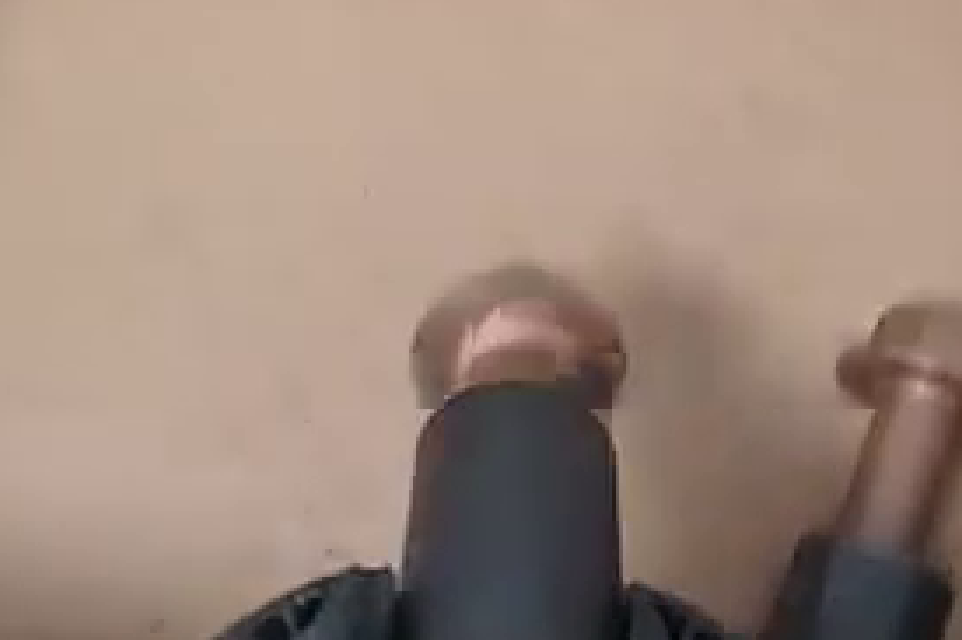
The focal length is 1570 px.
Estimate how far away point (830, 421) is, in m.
0.188
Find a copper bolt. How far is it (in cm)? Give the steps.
Position in the image: (925, 372)
Opposite edges: (923, 544), (928, 303)
Size in pixels = sqrt((928 - 923)^2 + (544 - 303)^2) = 241 px
True size ≈ 2.9 cm
Depth = focal length * true size / size in pixels = 1570 * 2.9 / 241 = 18.9 cm
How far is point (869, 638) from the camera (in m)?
0.170
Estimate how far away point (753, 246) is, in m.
0.197
